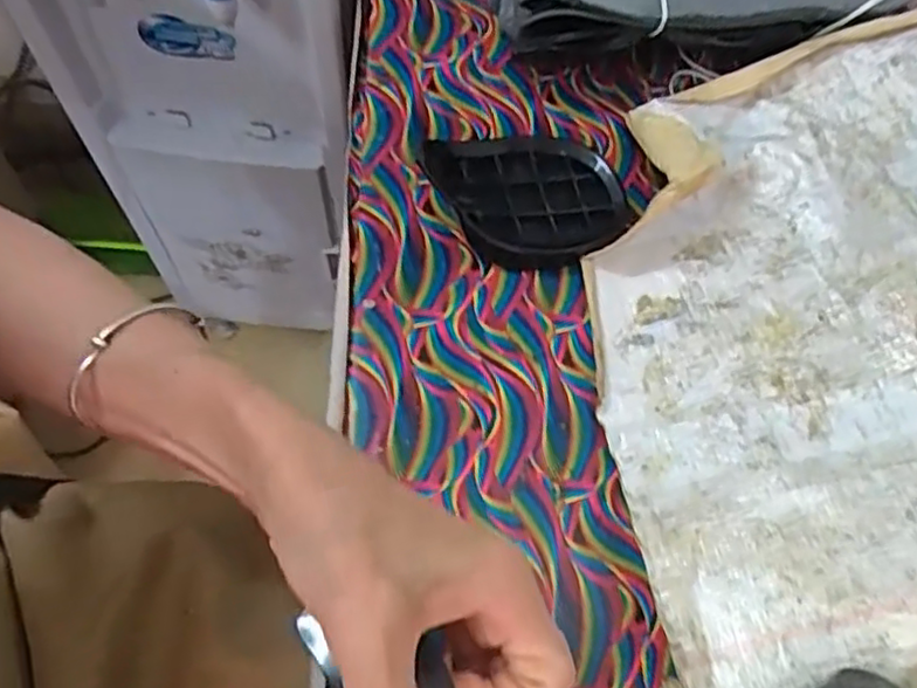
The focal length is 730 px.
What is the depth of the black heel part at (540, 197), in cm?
45.1
